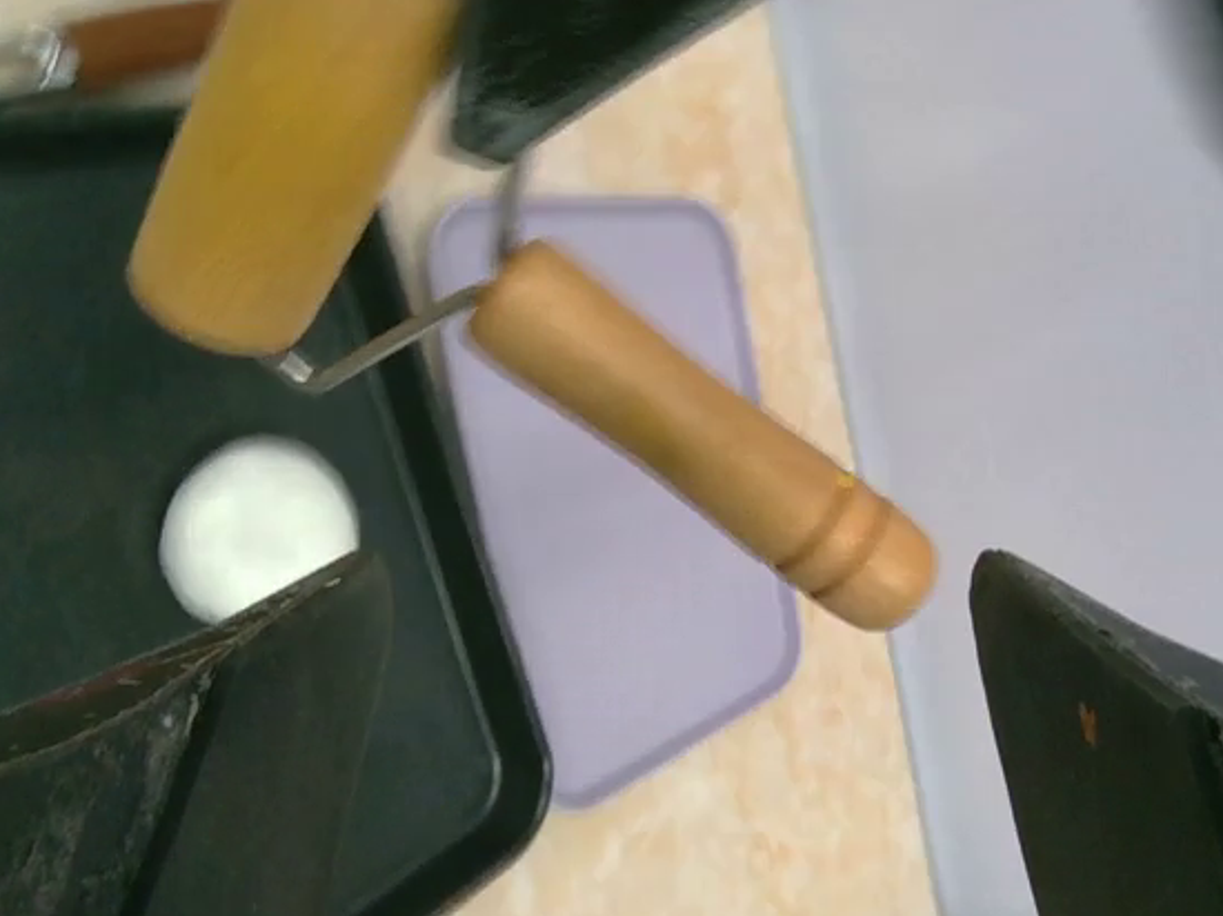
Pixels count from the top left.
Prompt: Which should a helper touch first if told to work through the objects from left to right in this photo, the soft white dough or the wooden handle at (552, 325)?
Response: the soft white dough

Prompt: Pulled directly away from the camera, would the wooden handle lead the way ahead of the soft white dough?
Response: no

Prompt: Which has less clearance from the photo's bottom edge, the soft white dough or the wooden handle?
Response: the soft white dough

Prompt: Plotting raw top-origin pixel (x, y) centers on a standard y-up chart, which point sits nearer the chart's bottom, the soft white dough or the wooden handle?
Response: the wooden handle

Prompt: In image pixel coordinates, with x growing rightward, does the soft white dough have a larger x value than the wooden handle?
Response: no

